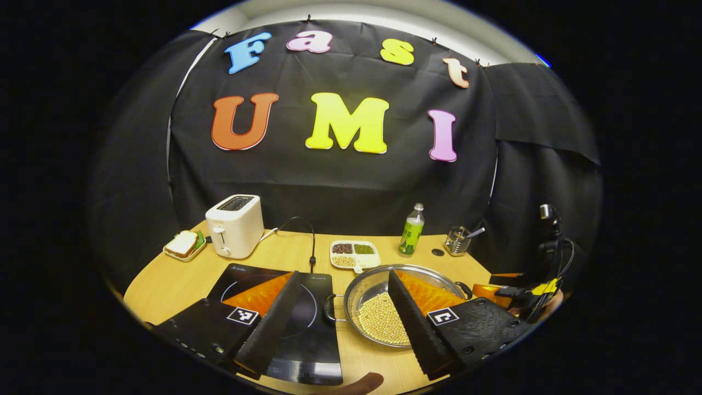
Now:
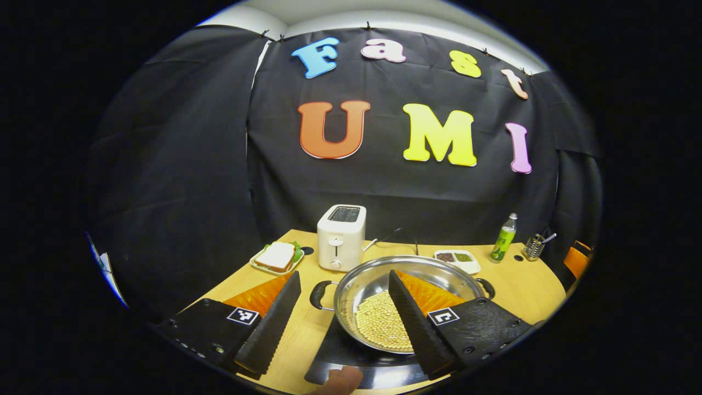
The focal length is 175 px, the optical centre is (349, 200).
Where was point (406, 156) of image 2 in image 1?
[307, 144]
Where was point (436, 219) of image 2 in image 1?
[339, 208]
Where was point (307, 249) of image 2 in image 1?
[209, 238]
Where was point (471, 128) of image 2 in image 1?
[384, 115]
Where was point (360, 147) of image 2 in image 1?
[263, 138]
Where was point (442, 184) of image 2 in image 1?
[347, 172]
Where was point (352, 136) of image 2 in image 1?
[257, 127]
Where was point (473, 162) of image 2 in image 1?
[382, 149]
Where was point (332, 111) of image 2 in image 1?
[243, 104]
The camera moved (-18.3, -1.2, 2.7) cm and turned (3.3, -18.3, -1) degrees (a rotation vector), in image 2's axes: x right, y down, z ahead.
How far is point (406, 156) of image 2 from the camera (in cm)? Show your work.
In image 1: (307, 144)
Lens distortion: too large to triangulate
Depth by eye ~ 69.9 cm
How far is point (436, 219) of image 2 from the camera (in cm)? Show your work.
In image 1: (339, 208)
Lens distortion: too large to triangulate
Depth by eye ~ 69.4 cm
